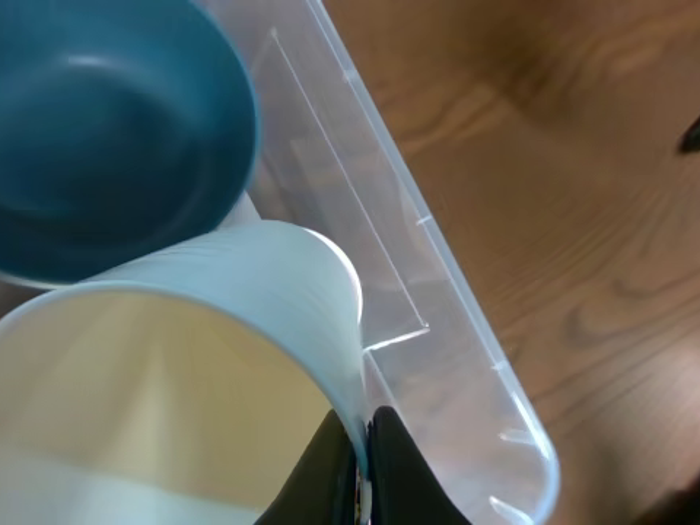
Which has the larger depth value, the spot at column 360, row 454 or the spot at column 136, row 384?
The spot at column 136, row 384
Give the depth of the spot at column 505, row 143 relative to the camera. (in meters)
0.434 m
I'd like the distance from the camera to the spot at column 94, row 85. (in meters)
0.286 m
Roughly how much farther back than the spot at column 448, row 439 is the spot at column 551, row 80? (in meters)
0.158 m
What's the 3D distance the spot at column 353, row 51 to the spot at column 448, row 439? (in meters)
0.311 m
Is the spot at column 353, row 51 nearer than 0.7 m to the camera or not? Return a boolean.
True
